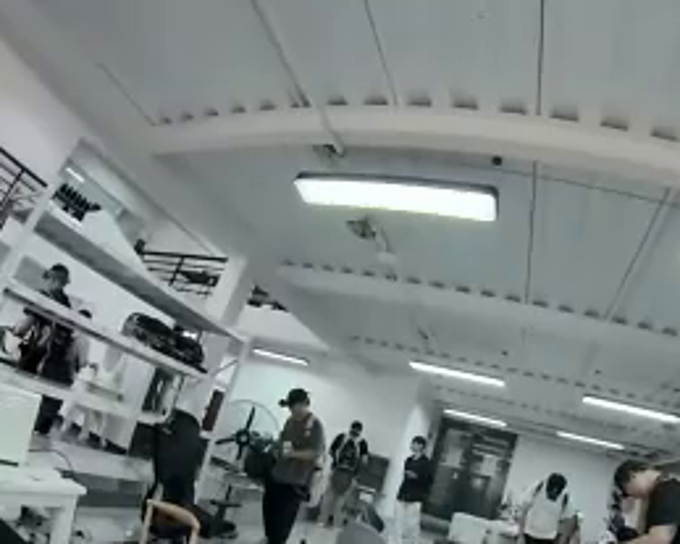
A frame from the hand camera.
- What's the distance to point (x=641, y=434) from the camera position? Roughly is fine.
- Roughly 3.3 metres from the viewpoint.
- Which object has the greater depth, point (x=479, y=103) or point (x=297, y=137)?
- I'd go with point (x=297, y=137).
- Which one is farther, camera-wise: point (x=458, y=319) or point (x=279, y=116)?
- Point (x=458, y=319) is the more distant one.
